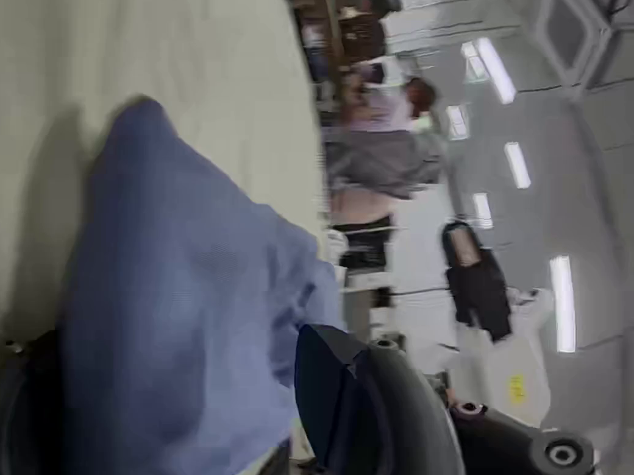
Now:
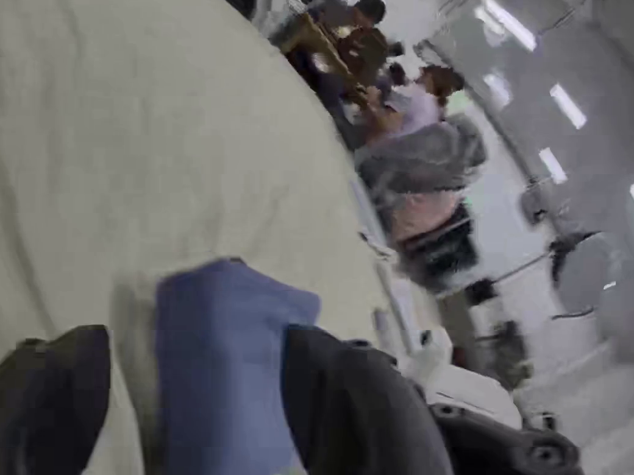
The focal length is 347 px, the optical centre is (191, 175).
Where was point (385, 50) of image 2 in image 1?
[380, 47]
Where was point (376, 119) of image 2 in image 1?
[347, 106]
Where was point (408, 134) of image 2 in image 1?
[377, 132]
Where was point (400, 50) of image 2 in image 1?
[385, 52]
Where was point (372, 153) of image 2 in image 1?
[336, 137]
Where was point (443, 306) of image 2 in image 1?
[345, 299]
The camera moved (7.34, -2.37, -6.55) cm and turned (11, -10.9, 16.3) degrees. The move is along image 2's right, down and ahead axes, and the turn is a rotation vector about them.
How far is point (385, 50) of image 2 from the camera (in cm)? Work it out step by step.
Match in image 1: (380, 47)
Lens distortion: too large to triangulate
Depth ≈ 149.2 cm
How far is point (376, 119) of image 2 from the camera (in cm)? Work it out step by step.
Match in image 1: (347, 106)
Lens distortion: too large to triangulate
Depth ≈ 159.7 cm
